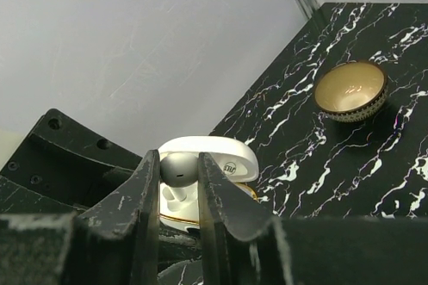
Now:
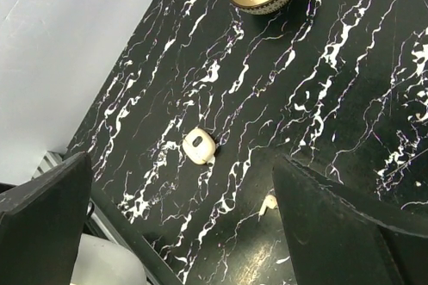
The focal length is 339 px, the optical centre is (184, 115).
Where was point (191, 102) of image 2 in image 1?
[265, 197]
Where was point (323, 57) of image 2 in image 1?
[414, 168]
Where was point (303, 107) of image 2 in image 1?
[392, 216]
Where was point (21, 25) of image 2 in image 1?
[121, 103]
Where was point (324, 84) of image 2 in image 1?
[416, 195]
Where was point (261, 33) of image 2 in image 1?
[344, 140]
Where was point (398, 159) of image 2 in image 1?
out of view
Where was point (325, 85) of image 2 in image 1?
[417, 196]
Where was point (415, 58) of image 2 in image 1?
out of view
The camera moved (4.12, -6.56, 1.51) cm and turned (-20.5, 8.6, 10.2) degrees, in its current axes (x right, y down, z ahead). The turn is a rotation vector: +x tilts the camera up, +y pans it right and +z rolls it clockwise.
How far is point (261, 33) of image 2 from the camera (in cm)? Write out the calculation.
Match in image 1: (344, 140)
Lens distortion: small
Without the rotation = (344, 140) rotated by (20.5, -8.6, -10.2) degrees = (283, -6)
Shift in y = -6 - 33 = -39 px
Pixels from centre = -6 - 115 = -121 px
Depth = (focal length * move down - pixels from centre * move ahead) / shift = (339 * (-6.56) - (-121) * 1.51) / (-39) = (-2223.84 - (-182.71)) / (-39) = -2041.13 / (-39) = 52.3 cm
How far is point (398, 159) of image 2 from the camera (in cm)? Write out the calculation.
Match in image 1: out of view, so can't triangulate
Estimated depth ~ 38.1 cm
